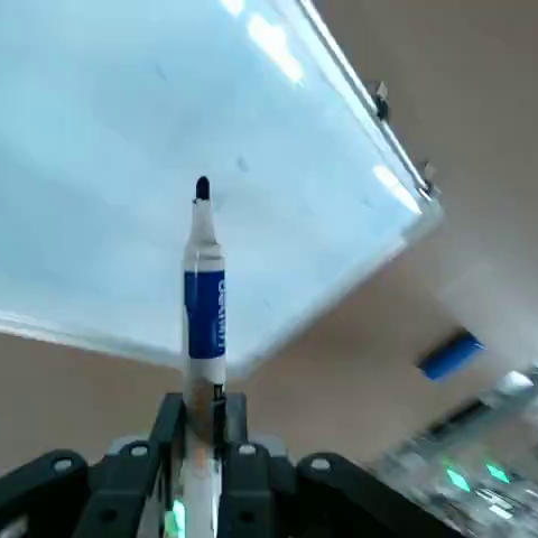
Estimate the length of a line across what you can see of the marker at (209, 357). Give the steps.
Real span ≈ 1.3 cm
Opposite edges: (185, 357), (224, 357)
Apparent span = 224 - 185 = 39 px
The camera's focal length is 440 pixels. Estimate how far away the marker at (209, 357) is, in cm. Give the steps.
Distance from the camera = focal length · real span / apparent span = 440 · 1.3 / 39 = 14.7 cm
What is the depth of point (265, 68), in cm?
25.0
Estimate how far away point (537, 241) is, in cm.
59.7
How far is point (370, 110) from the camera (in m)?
0.306
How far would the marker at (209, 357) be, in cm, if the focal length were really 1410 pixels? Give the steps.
Distance from the camera = focal length · real span / apparent span = 1410 · 1.3 / 39 = 47.0 cm
